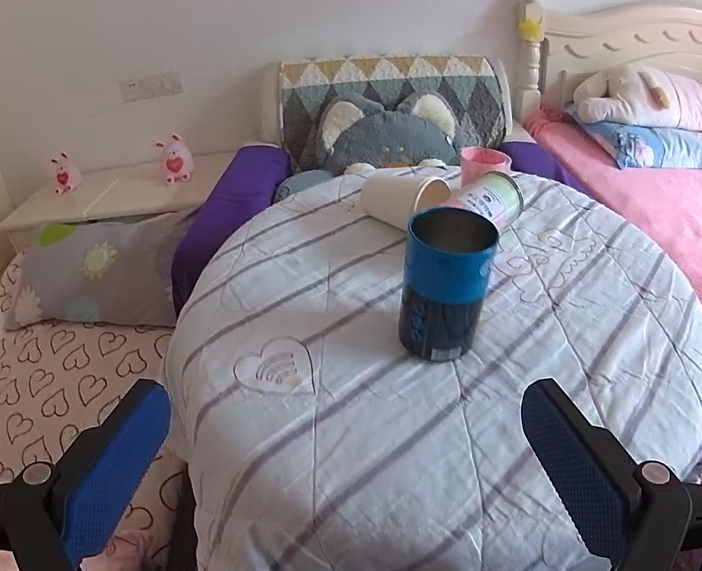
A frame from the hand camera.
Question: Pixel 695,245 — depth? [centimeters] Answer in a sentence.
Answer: Pixel 695,245 lies at roughly 68.3 cm from the camera.

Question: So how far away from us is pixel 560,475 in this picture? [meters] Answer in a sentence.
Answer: Along the camera's viewing axis, pixel 560,475 is 0.088 m out.

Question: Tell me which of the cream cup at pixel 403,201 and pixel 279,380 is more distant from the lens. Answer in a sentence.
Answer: Looking at the cream cup at pixel 403,201 and pixel 279,380, the one further back is the cream cup at pixel 403,201.

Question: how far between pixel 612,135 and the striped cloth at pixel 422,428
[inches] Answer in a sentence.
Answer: A string stretched from pixel 612,135 to the striped cloth at pixel 422,428 would measure 45.8 in.

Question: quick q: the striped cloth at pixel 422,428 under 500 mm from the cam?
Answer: Yes

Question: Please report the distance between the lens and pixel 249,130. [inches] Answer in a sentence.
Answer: The depth of pixel 249,130 is 55.6 in.

